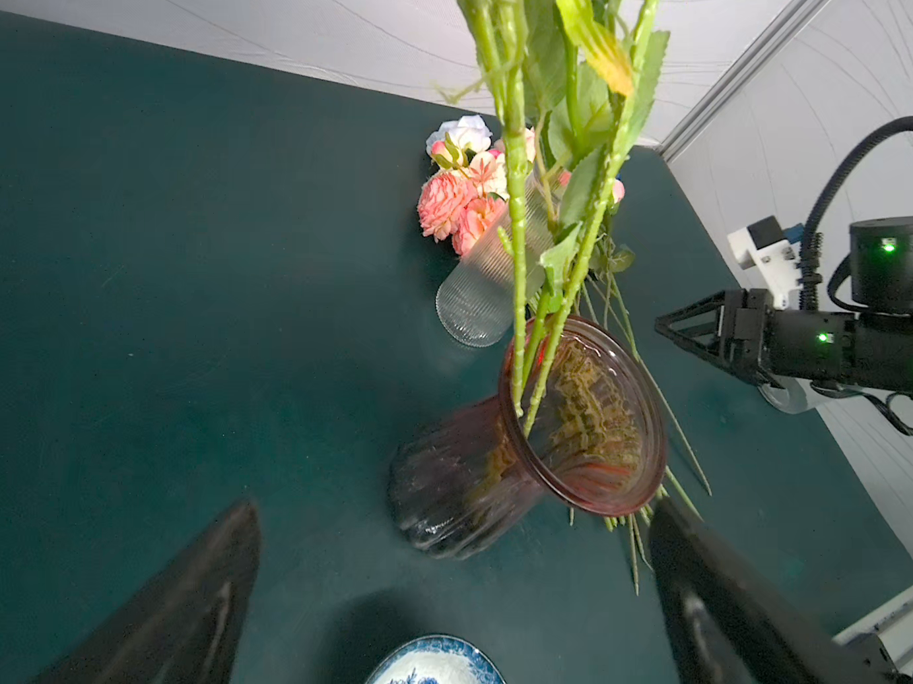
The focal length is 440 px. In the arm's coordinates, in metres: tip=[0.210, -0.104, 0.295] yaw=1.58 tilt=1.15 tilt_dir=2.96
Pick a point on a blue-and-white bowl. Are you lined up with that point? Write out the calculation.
Blue-and-white bowl: at (436, 659)
Where the gripper would land if it went straight down: (296, 600)
Offset right in the picture: about 0.090 m
Offset up in the picture: about -0.031 m
Picture right, in the arm's axes = (cos(yaw), sin(yaw)) = (cos(1.58), sin(1.58)) = (-0.009, 1.000)
Picture up, in the arm's axes = (-sin(yaw), cos(yaw)) = (-1.000, -0.009)
Move = offset right * picture right + offset up * picture up = 0.090 * (-0.009, 1.000) + (-0.031) * (-1.000, -0.009) = (0.030, 0.090) m
New position = tip + move = (0.210, -0.104) + (0.030, 0.090) = (0.240, -0.014) m
Distance to move = sqrt(0.030^2 + 0.090^2) = 0.095 m
Lined up (within 0.02 m)? 0.095 >= 0.02, so no
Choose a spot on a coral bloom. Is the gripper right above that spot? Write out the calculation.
Coral bloom: at (449, 189)
Where the gripper would land if it went straight down: (296, 600)
Offset right in the picture: about 0.084 m
Offset up in the picture: about 0.342 m
Picture right, in the arm's axes = (cos(yaw), sin(yaw)) = (cos(1.58), sin(1.58)) = (-0.009, 1.000)
Picture up, in the arm's axes = (-sin(yaw), cos(yaw)) = (-1.000, -0.009)
Move = offset right * picture right + offset up * picture up = 0.084 * (-0.009, 1.000) + 0.342 * (-1.000, -0.009) = (-0.343, 0.081) m
New position = tip + move = (0.210, -0.104) + (-0.343, 0.081) = (-0.133, -0.023) m
Distance to move = sqrt((-0.343)^2 + 0.081^2) = 0.352 m
Lined up (within 0.02 m)? 0.352 >= 0.02, so no
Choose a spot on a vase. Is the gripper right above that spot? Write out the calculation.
Vase: at (471, 473)
Where the gripper would land if it went straight down: (296, 600)
Offset right in the picture: about 0.079 m
Offset up in the picture: about 0.056 m
Picture right, in the arm's axes = (cos(yaw), sin(yaw)) = (cos(1.58), sin(1.58)) = (-0.009, 1.000)
Picture up, in the arm's axes = (-sin(yaw), cos(yaw)) = (-1.000, -0.009)
Move = offset right * picture right + offset up * picture up = 0.079 * (-0.009, 1.000) + 0.056 * (-1.000, -0.009) = (-0.057, 0.078) m
New position = tip + move = (0.210, -0.104) + (-0.057, 0.078) = (0.153, -0.026) m
Distance to move = sqrt((-0.057)^2 + 0.078^2) = 0.097 m
Lined up (within 0.02 m)? 0.097 >= 0.02, so no
